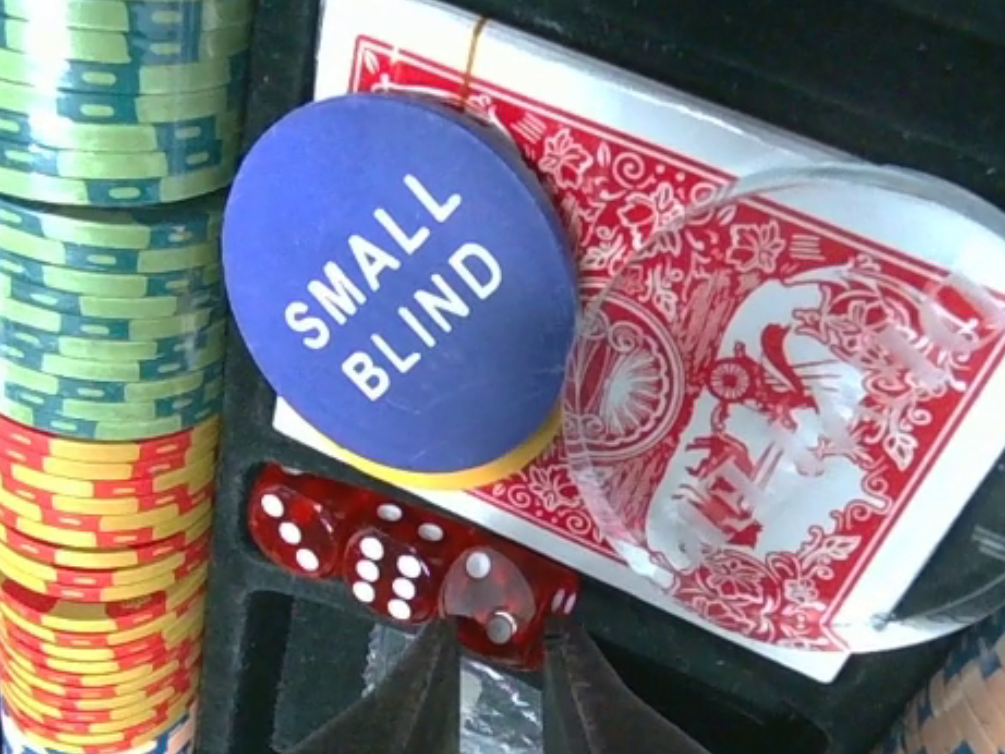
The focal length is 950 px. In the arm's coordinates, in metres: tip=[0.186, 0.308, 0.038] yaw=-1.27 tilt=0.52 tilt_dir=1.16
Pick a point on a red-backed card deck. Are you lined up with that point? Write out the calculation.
Red-backed card deck: pixel (611, 142)
Spot straight below the gripper: (501, 629)
Offset right in the image ≈ 0.015 m
Offset up in the image ≈ 0.075 m
Image right, in the arm's axes = (cos(yaw), sin(yaw)) = (cos(-1.27), sin(-1.27)) = (0.296, -0.955)
Image up, in the arm's axes = (-sin(yaw), cos(yaw)) = (0.955, 0.296)
Move = offset right × image right + offset up × image up = 0.015 × (0.296, -0.955) + 0.075 × (0.955, 0.296) = (0.076, 0.008) m
Target = tip + move = (0.186, 0.308) + (0.076, 0.008) = (0.262, 0.316) m
Distance to move = √(0.076² + 0.008²) = 0.076 m
Lined up (within 0.02 m)? 0.076 ≥ 0.02, so no
